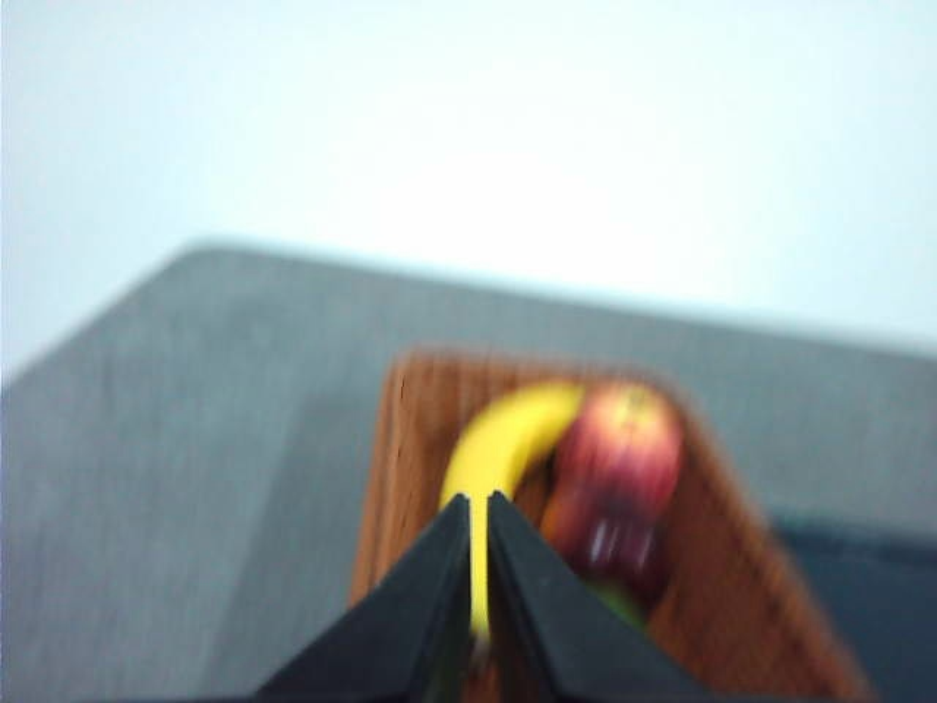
- remaining TCP advance to the banana?
- 254 millimetres
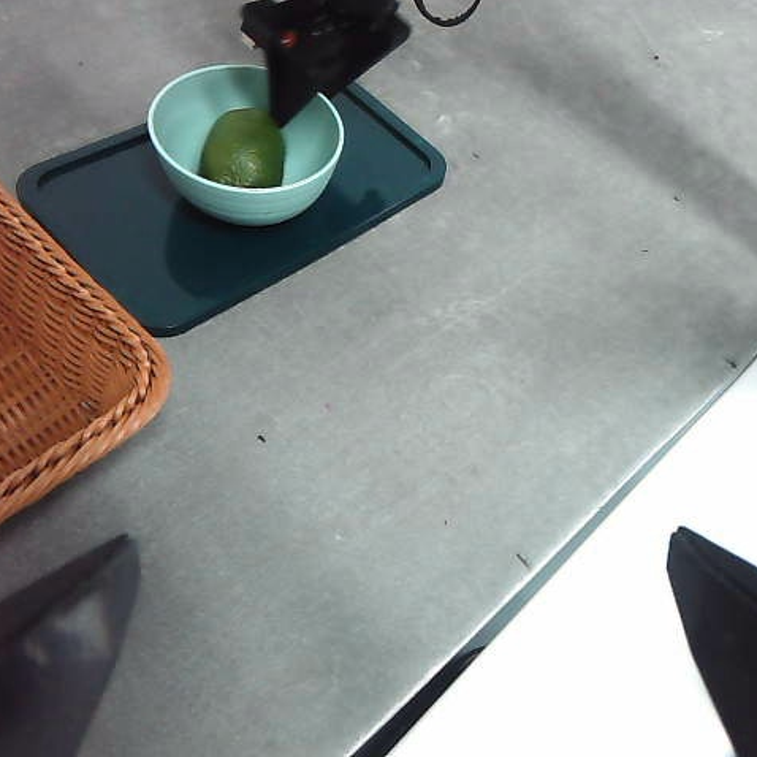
- remaining TCP advance to the dark tray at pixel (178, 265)?
- 349 millimetres
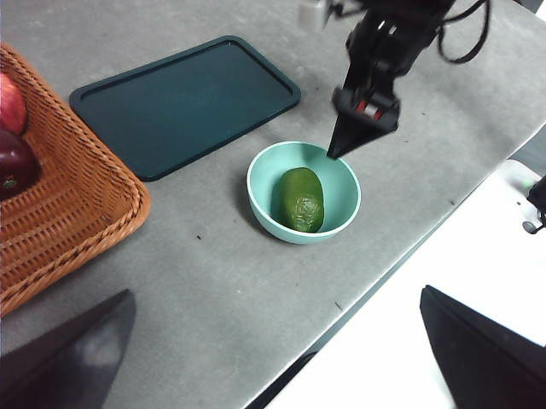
- remaining TCP advance to the bowl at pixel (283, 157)?
- 321 millimetres
